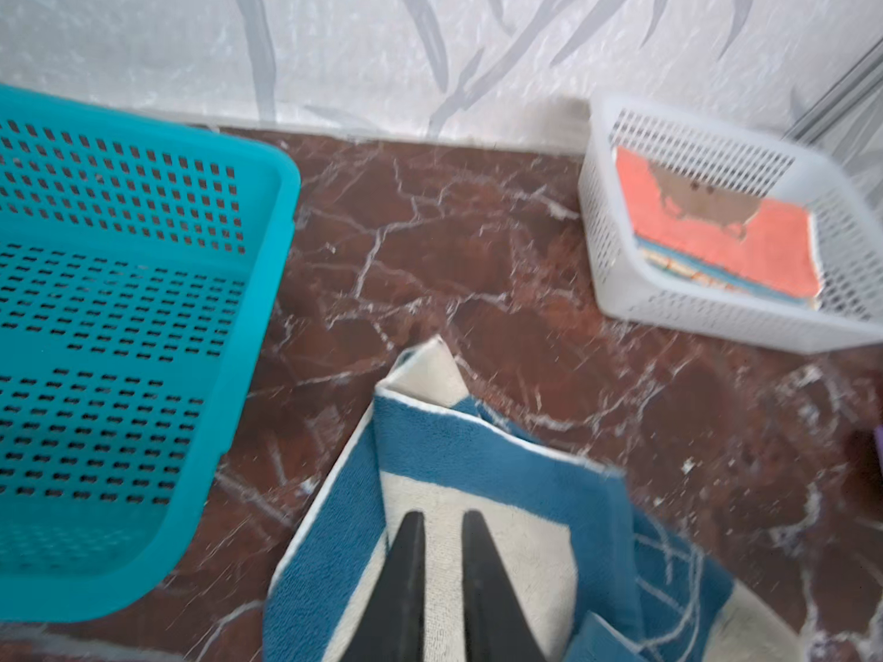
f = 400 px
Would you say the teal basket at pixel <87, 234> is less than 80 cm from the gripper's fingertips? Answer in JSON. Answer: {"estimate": true}
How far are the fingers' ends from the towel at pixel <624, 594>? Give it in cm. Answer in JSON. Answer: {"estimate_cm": 27.0}
